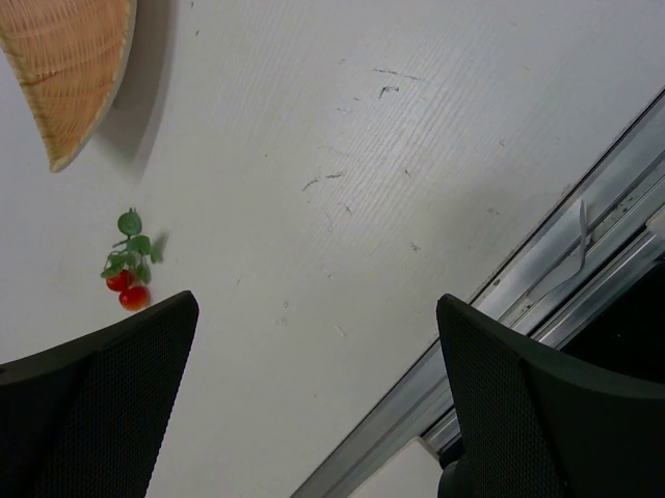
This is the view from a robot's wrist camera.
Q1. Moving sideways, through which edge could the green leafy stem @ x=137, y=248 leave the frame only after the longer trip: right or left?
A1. Right.

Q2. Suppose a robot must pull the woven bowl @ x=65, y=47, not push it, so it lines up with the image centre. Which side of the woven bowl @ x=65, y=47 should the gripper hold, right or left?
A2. Right.

